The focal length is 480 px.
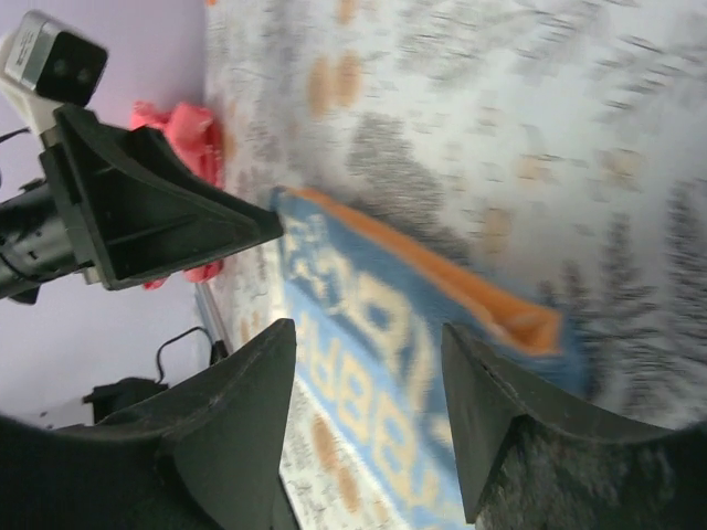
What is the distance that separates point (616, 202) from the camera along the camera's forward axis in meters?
0.130

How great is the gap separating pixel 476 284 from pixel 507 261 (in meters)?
0.015

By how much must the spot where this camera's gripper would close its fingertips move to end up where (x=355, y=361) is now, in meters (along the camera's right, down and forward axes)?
(-0.003, 0.028, 0.083)

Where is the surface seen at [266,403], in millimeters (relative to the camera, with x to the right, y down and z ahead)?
(-19, 31, 107)

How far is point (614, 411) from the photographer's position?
13.4cm

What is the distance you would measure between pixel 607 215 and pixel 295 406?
30.9cm

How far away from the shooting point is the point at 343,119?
0.909ft

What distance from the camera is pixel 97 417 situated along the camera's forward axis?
0.486 m

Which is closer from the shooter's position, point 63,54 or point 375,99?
point 375,99

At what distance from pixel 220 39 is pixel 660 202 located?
0.541m

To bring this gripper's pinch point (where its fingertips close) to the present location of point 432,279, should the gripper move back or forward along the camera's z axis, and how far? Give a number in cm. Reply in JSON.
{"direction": "forward", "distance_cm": 3.2}

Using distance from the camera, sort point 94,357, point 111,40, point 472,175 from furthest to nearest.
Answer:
point 94,357 → point 111,40 → point 472,175

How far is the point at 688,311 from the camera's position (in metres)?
0.115

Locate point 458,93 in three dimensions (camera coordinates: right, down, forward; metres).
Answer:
(0.041, -0.067, 0.186)

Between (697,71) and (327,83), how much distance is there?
218 mm

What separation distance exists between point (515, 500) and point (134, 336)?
2.748ft

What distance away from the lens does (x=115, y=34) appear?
23.51 inches

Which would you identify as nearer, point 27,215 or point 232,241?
point 232,241

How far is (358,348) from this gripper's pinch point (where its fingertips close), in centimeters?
8.2

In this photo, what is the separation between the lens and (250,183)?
0.466m

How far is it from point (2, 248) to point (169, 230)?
4.41 inches

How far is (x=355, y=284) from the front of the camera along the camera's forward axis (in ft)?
0.756

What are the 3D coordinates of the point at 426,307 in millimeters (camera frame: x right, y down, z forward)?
(28, 16, 180)

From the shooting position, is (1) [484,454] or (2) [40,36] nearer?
(1) [484,454]

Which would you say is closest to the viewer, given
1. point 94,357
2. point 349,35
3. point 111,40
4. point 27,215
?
point 349,35

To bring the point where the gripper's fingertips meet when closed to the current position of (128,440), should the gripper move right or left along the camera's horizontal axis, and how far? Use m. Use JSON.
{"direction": "left", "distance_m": 0.027}

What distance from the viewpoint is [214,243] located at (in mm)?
268
